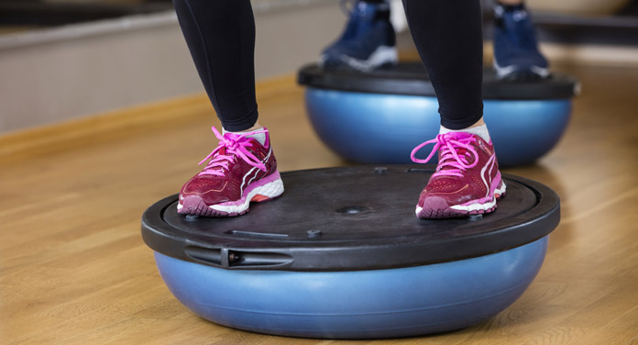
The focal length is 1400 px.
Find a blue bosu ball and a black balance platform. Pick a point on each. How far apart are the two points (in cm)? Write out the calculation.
Blue bosu ball: pixel (355, 258), depth ~ 200.4 cm
Black balance platform: pixel (351, 225), depth ~ 213.1 cm
Offset in the image plane ~ 4.3 cm
Depth offset = 213.1 - 200.4 = 12.7 cm
Total distance = sqrt(offset in the image plane**2 + depth offset**2) = sqrt(4.3**2 + 12.7**2) = 13.4 cm
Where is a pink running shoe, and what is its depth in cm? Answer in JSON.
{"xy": [232, 178], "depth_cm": 226.1}
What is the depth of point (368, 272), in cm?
202.6
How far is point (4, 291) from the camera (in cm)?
241.8
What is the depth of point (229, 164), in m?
2.277
